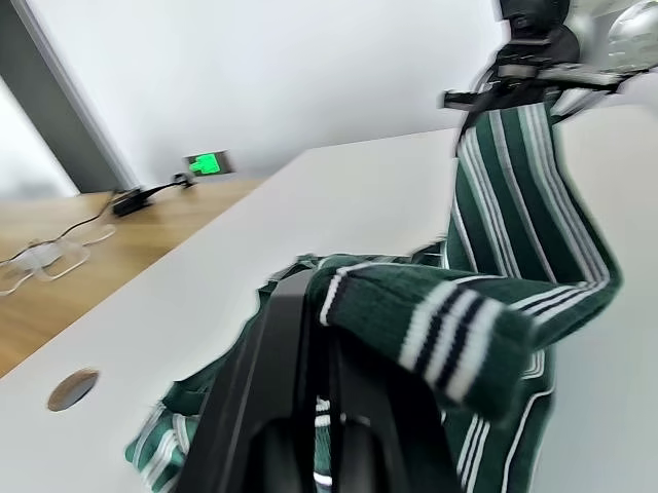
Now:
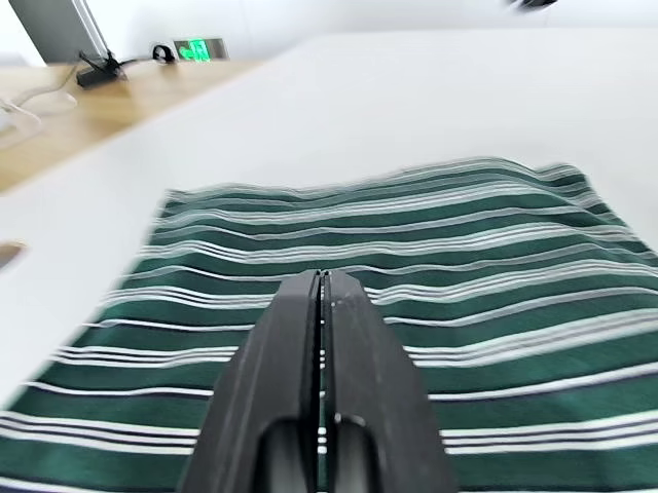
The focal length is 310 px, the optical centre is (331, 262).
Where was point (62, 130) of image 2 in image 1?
[105, 258]
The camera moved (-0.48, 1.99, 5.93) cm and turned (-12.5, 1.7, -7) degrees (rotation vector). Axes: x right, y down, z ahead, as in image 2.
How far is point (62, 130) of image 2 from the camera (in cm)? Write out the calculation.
Same point in image 1: (105, 258)
Lens distortion: small
With the camera's turn undone = (105, 258) rotated by (12.5, -1.7, 7) degrees = (88, 158)
Parallax in y = 158 - 130 = 28 px
Pixels from centre = 158 - 262 = -104 px
Depth = (focal length × move down - pixels from centre × move ahead) / parallax = (310 × 1.99 - (-104) × 5.93) / 28 = (616.9 - (-616.72)) / 28 = 1233.62 / 28 = 44.1 cm
